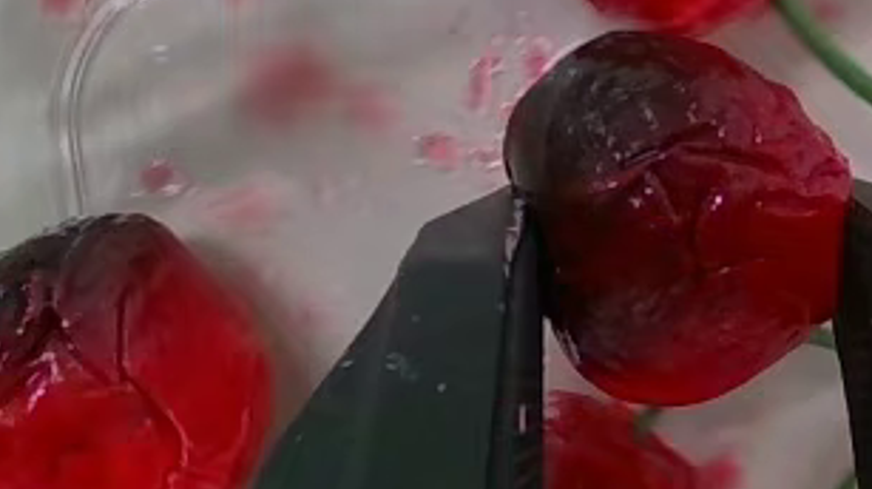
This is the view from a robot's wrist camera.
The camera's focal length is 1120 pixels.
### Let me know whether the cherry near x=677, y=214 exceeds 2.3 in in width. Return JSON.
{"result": false}

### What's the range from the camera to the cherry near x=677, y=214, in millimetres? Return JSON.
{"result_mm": 85}

